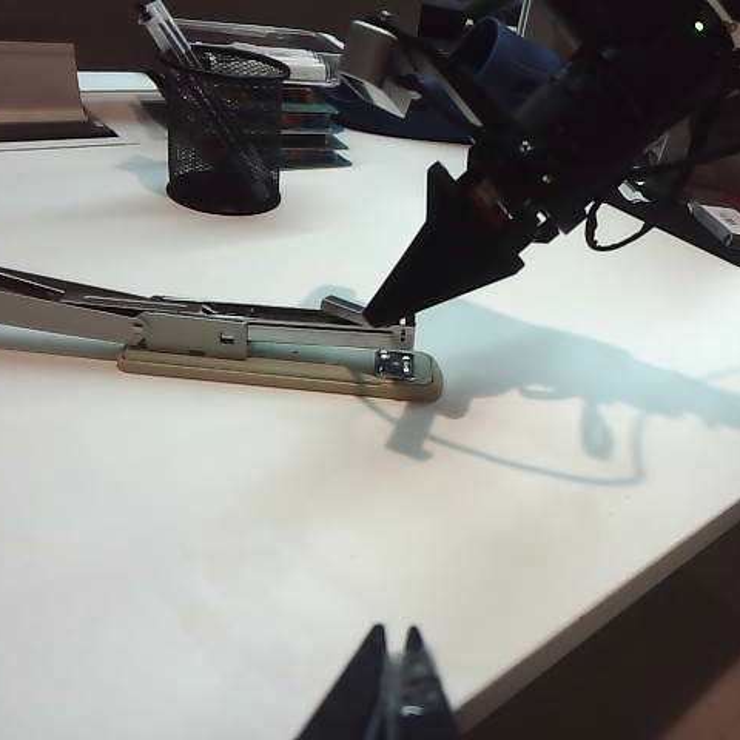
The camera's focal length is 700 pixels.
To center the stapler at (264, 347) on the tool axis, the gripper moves 9.5 centimeters to the left and 8.5 centimeters down.
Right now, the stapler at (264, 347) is 28.7 centimeters from the gripper tips.
